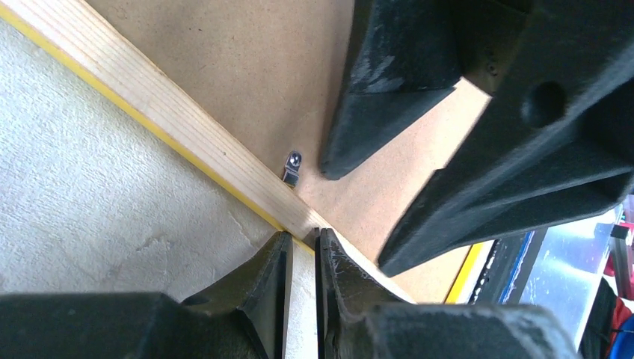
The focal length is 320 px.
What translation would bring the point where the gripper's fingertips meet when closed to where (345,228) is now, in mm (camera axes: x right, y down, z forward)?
(20, 0, 26)

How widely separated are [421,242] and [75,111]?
0.120 metres

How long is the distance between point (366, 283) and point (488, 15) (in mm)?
93

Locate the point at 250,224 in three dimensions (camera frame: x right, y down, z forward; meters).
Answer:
(-0.033, 0.019, 0.148)

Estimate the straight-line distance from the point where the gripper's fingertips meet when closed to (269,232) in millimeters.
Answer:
19

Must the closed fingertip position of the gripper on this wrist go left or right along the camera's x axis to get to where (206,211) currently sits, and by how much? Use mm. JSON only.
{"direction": "left", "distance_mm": 40}

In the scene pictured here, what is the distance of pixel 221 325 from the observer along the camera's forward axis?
0.140 feet

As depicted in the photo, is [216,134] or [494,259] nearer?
[216,134]

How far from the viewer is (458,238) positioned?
116 mm

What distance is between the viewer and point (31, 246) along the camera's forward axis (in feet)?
0.329

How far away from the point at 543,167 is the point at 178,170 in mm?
123

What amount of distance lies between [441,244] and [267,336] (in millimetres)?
70

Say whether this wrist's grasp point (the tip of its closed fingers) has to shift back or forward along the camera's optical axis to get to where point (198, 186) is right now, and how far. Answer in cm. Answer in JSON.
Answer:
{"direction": "back", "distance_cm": 1.8}

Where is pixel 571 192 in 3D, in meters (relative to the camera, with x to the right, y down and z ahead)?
(0.083, 0.003, 0.105)

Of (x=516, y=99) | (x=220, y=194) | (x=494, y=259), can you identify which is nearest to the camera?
(x=516, y=99)

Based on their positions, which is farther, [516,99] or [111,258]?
[111,258]

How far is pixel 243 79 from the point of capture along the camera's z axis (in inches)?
4.93

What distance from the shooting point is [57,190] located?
0.102 m

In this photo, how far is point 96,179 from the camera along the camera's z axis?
10.8cm

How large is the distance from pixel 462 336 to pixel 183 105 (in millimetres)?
102

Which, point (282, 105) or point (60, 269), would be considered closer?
point (60, 269)

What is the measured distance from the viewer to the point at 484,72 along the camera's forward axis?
0.414 feet

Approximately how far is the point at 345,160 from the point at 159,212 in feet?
0.266

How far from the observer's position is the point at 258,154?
0.441 feet

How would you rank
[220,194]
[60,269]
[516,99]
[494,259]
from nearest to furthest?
1. [516,99]
2. [60,269]
3. [220,194]
4. [494,259]

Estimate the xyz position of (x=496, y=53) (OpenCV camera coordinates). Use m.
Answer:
(0.062, -0.046, 0.113)

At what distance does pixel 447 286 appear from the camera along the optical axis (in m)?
0.259
